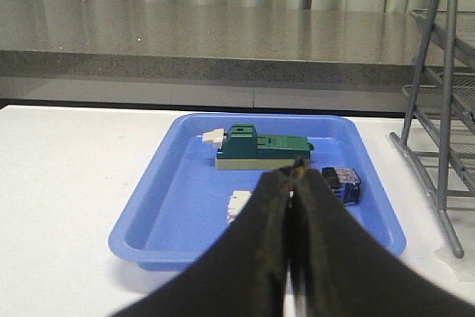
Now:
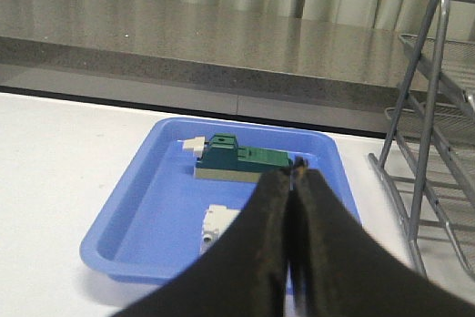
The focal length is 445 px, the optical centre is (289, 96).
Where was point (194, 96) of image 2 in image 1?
[210, 92]
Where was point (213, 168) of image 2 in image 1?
[234, 158]
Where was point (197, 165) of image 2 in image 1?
[217, 156]
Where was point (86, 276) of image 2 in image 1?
[117, 266]
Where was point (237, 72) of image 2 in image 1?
[250, 64]
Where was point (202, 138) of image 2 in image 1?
[221, 130]
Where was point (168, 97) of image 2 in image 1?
[185, 96]
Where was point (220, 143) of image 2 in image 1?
[239, 133]
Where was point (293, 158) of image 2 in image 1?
[313, 143]
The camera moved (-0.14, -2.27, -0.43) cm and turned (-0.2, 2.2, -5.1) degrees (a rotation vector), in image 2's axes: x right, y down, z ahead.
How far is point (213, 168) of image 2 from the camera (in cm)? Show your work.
Same point in image 1: (234, 158)
Lens distortion: small
Corrected for the turn = (234, 158) rotated by (0.2, -2.2, 5.1) degrees = (211, 151)
Shift in y = 151 − 168 = -17 px
Pixels from centre = 151 − 96 = 55 px
Depth = (focal length × move down − pixels from centre × move ahead) ÷ shift = (445 × (-2.27) − 55 × (-0.43)) ÷ (-17) = (-1010.15 − (-23.65)) ÷ (-17) = -986.5 ÷ (-17) = 58.0 cm
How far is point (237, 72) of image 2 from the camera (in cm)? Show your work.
Same point in image 1: (250, 64)
Lens distortion: small
Corrected for the turn = (250, 64) rotated by (0.2, -2.2, 5.1) degrees = (236, 58)
Shift in y = 58 − 72 = -14 px
Pixels from centre = 58 − 96 = -38 px
Depth = (focal length × move down − pixels from centre × move ahead) ÷ shift = (445 × (-2.27) − (-38) × (-0.43)) ÷ (-14) = (-1010.15 − 16.34) ÷ (-14) = -1026.49 ÷ (-14) = 73.3 cm
